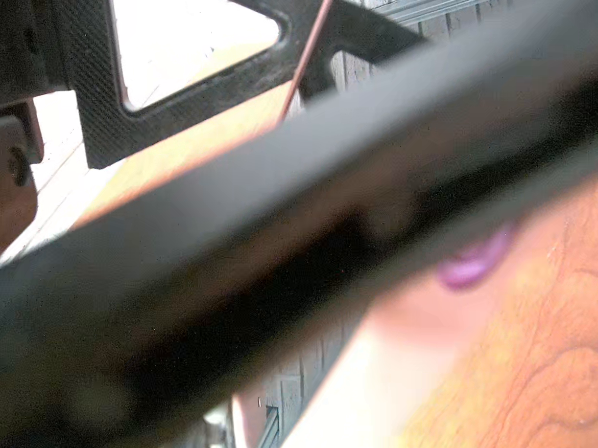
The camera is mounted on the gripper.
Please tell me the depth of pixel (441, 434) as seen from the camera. About 0.200 m.
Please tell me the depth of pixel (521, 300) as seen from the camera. About 0.225 m.
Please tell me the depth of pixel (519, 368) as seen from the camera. About 0.207 m.
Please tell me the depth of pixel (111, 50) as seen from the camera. About 0.082 m.
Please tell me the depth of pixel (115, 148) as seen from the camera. About 0.088 m.
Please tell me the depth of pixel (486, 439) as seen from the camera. About 0.194 m.
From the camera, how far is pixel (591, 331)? About 0.207 m.
